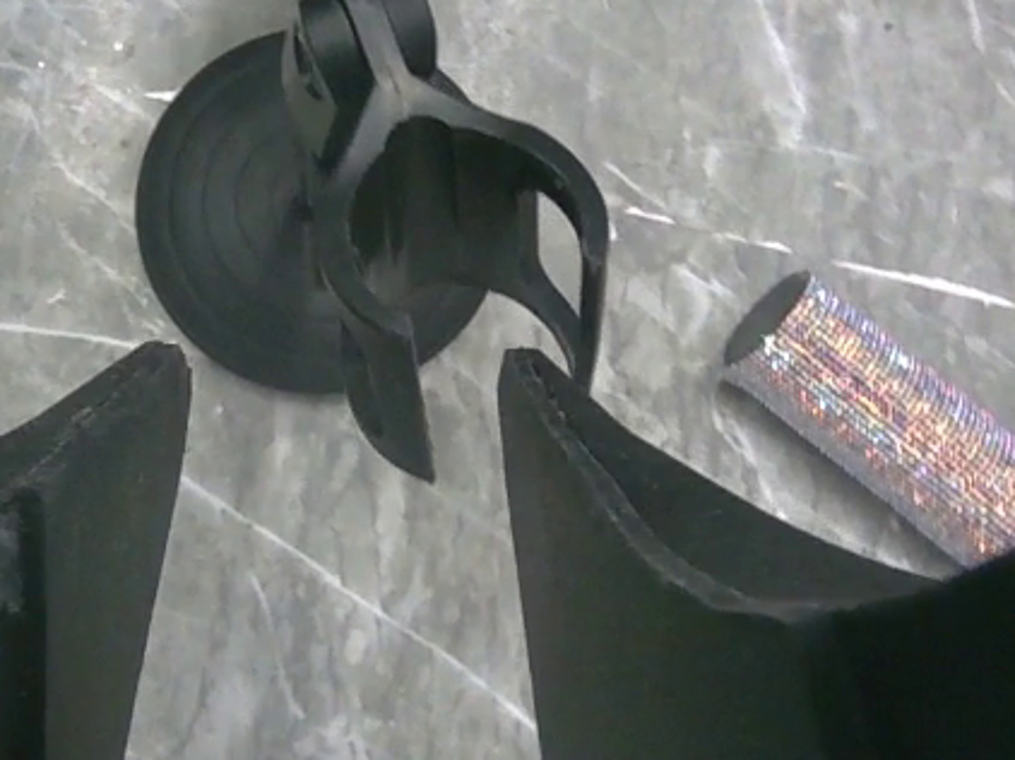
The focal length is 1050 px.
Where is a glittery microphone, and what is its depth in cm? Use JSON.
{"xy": [811, 357], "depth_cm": 30.2}
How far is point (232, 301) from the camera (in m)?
0.318
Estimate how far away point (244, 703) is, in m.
0.315
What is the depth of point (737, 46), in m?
0.350
